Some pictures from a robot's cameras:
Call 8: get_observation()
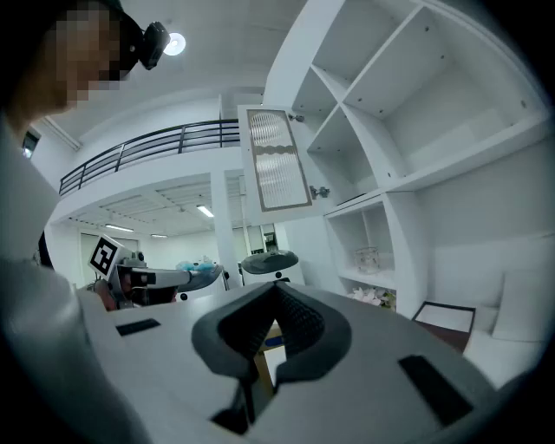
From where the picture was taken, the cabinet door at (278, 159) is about 53.8 centimeters away.
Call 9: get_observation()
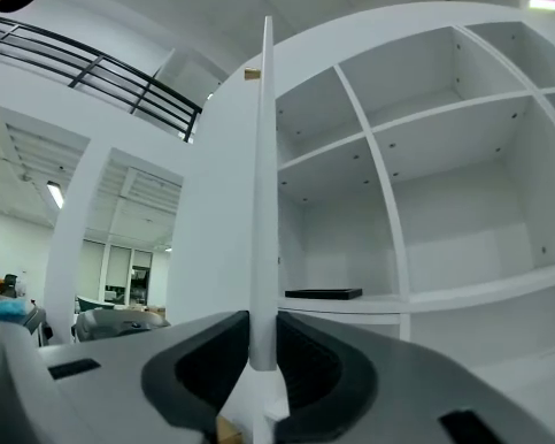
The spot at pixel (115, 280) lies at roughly 391.4 centimeters from the camera.
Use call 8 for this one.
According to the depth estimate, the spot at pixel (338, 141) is 52.3 centimeters from the camera.
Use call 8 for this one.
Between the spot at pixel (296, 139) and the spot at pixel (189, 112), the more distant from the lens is the spot at pixel (189, 112).
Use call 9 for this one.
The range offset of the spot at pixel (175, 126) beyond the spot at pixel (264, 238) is 174.7 centimeters.
